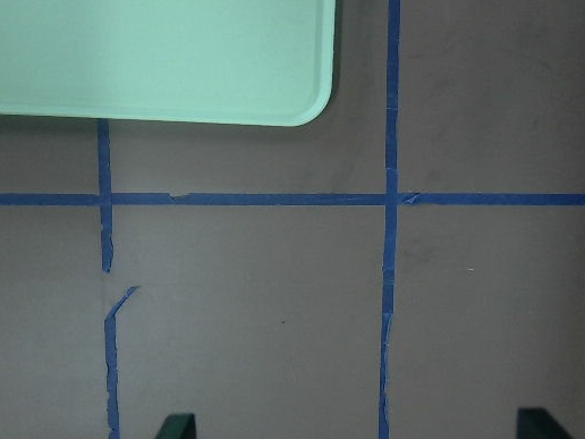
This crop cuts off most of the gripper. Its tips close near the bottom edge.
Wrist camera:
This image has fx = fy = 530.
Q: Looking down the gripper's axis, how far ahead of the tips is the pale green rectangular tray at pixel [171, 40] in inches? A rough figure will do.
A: Measured along the approach axis, the fingertips are short of the pale green rectangular tray by 11 inches.
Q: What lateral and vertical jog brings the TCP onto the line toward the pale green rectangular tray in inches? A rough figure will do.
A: Lining up the fingers on the pale green rectangular tray means moving them 5 inches left and 7 inches up.
